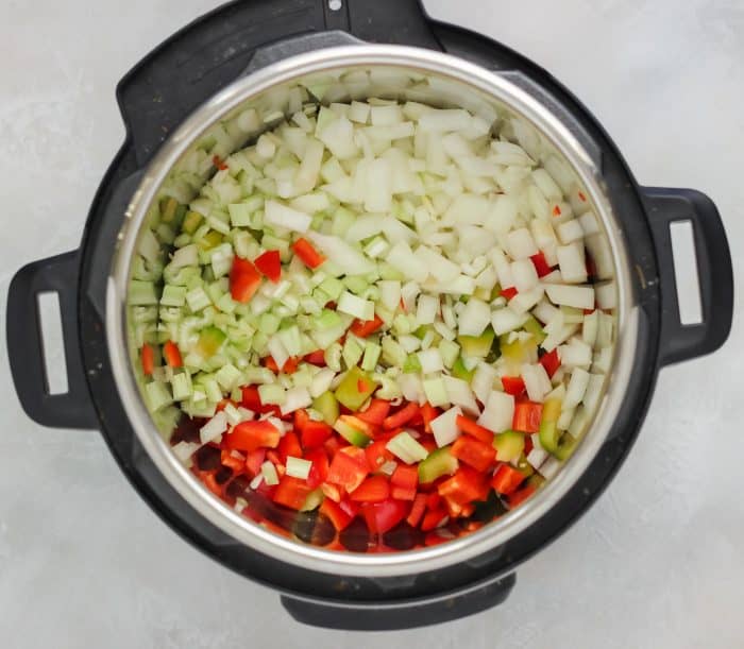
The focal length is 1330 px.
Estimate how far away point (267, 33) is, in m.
0.609
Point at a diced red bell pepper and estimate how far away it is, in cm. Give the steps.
Location: (252, 437)
Edge pixels: (222, 440), (280, 432)
Size in the image = sqrt((280 - 222)^2 + (440 - 432)^2) = 59 px
True size: about 2.8 cm
Distance from the camera = focal length * true size / size in the image = 1330 * 2.8 / 59 = 63.1 cm
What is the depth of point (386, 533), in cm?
64.8
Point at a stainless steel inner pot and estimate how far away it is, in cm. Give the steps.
Location: (259, 117)
Edge pixels: (340, 49), (387, 576)
Size in the image = sqrt((387 - 340)^2 + (576 - 49)^2) = 529 px
True size: about 23.8 cm
Distance from the camera = focal length * true size / size in the image = 1330 * 23.8 / 529 = 59.8 cm
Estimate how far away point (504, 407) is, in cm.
64.4
